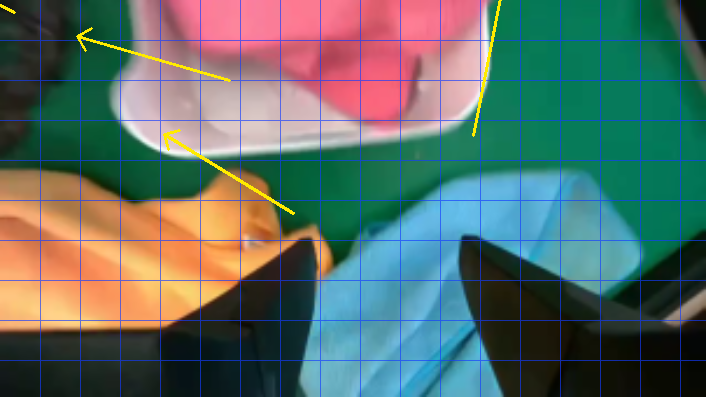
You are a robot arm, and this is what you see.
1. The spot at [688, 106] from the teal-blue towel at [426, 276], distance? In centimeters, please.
21.1 cm
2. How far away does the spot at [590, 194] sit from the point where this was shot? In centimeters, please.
23.5 cm
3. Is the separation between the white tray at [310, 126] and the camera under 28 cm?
yes
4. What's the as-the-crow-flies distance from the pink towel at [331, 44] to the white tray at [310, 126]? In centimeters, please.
5.2 cm
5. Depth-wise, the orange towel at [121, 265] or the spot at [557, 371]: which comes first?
the spot at [557, 371]
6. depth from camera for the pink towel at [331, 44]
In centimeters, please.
16.8 cm
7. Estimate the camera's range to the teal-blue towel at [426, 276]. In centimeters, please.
22.6 cm
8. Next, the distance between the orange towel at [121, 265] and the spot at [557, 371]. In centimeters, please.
19.6 cm
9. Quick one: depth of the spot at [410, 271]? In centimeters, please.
22.4 cm
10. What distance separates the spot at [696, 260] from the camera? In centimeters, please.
24.6 cm
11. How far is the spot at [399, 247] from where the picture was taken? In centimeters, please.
21.9 cm
